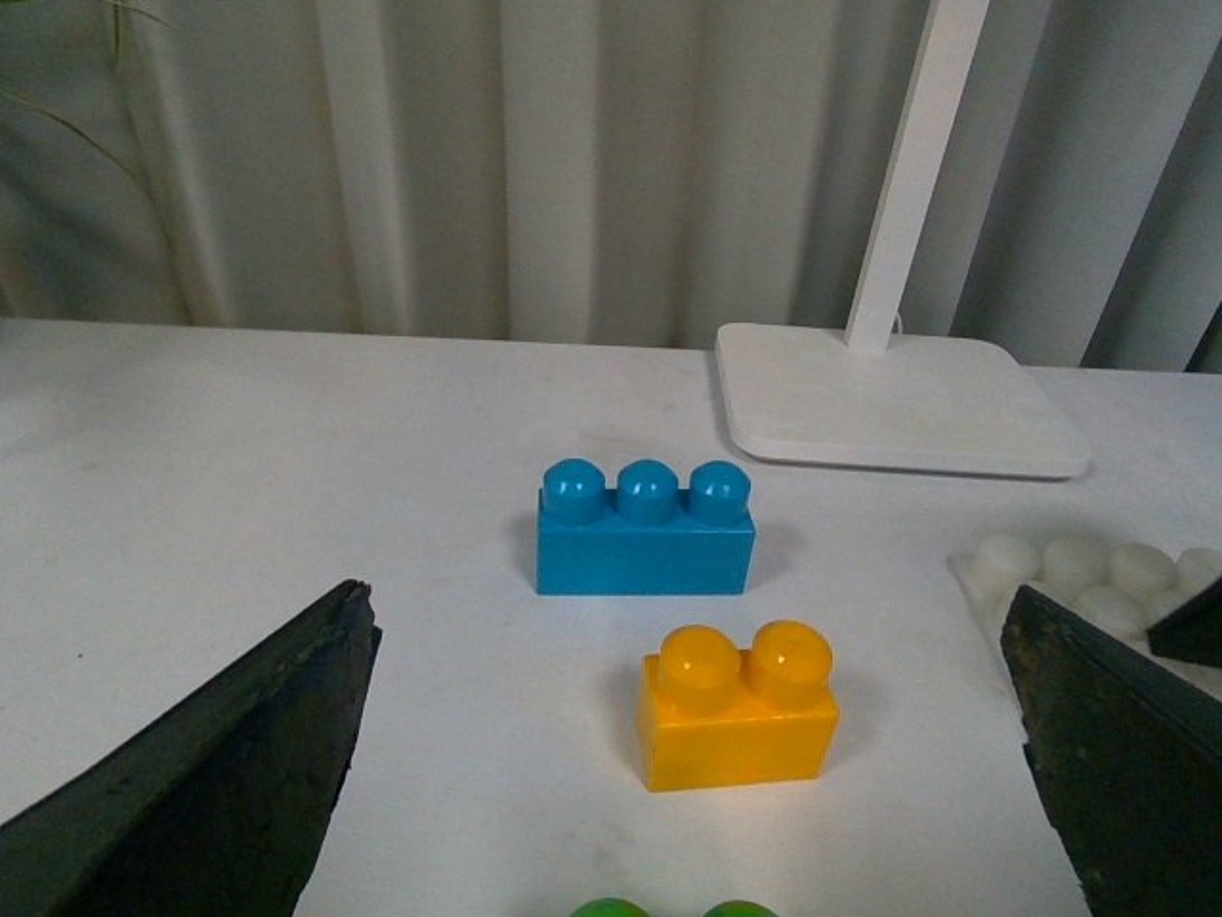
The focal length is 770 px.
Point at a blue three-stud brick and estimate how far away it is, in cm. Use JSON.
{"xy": [644, 530], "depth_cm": 33.3}
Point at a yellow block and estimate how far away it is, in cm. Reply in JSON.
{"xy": [739, 705], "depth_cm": 25.5}
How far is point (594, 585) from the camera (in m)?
0.350
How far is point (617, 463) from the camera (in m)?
0.450
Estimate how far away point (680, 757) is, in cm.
25.9
